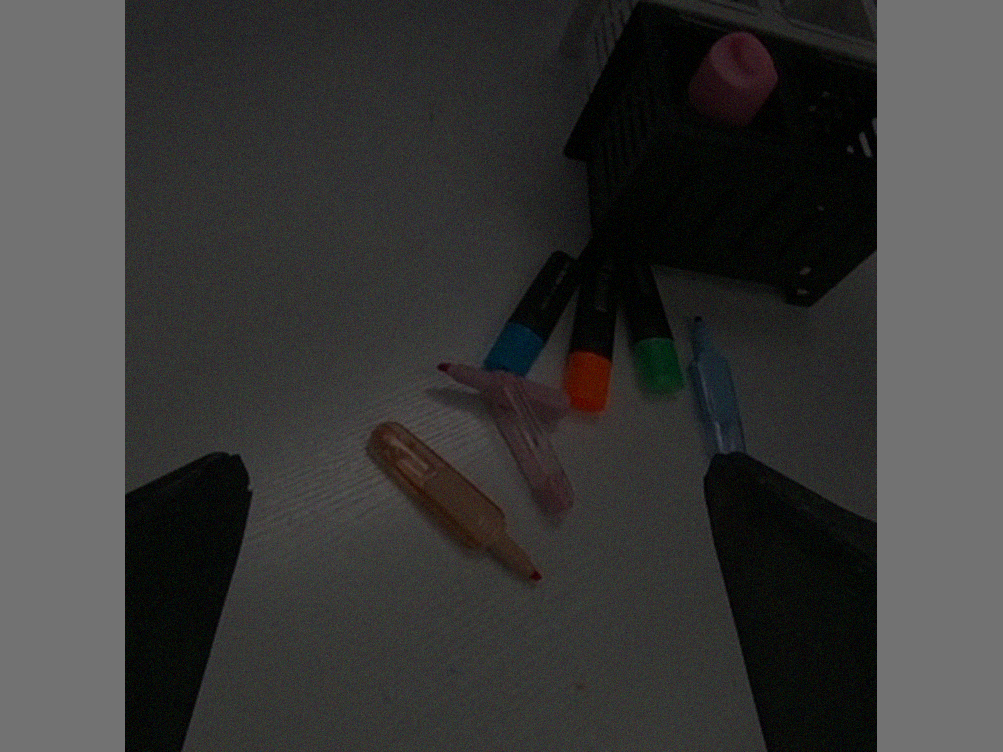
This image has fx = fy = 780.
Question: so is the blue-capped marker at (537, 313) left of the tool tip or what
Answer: No.

